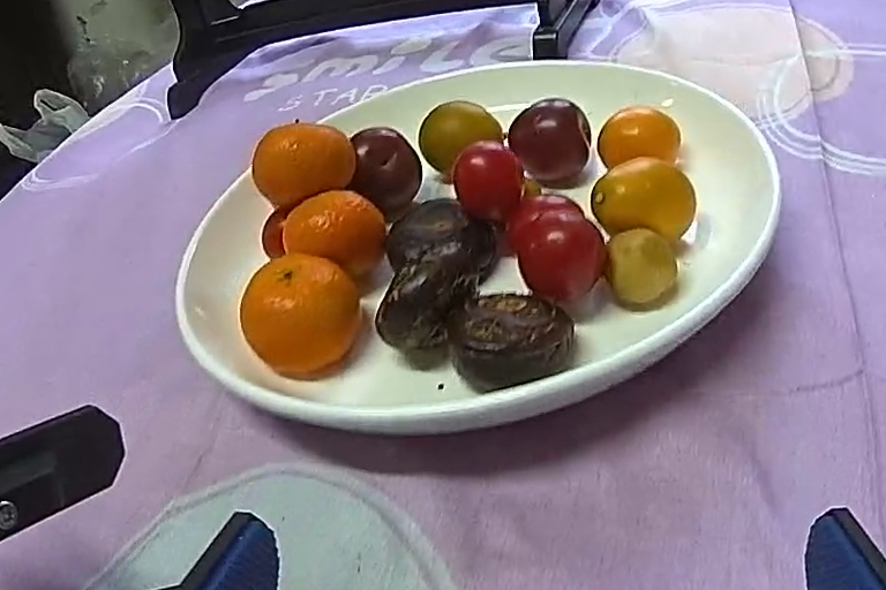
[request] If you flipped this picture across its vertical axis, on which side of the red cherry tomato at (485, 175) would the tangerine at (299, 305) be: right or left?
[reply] right
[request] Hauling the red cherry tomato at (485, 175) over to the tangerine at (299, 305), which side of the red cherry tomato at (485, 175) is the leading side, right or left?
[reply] left
